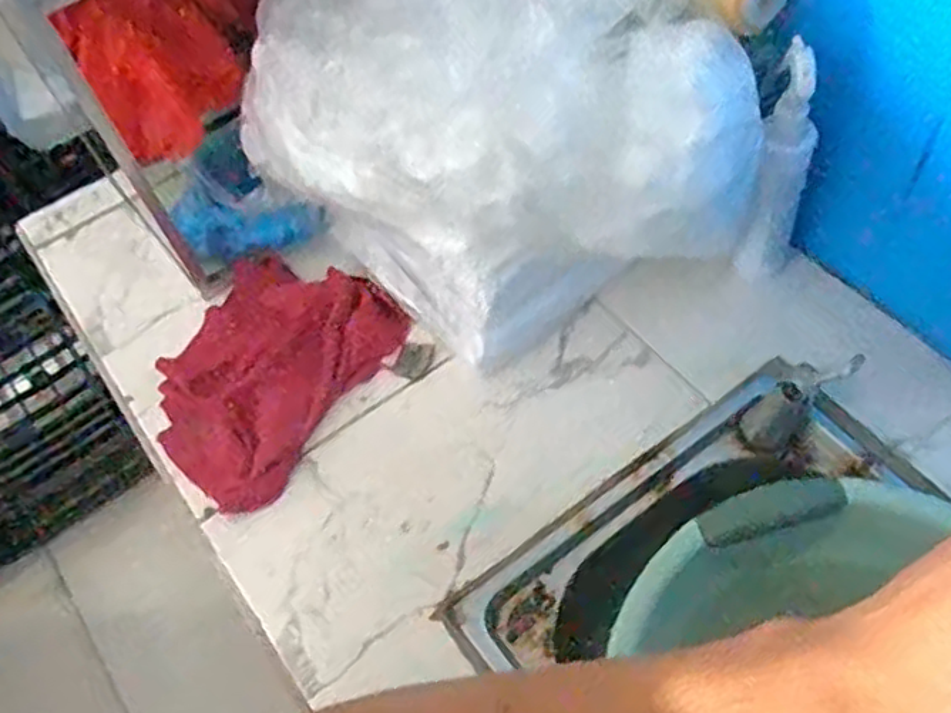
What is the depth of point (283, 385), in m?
0.734
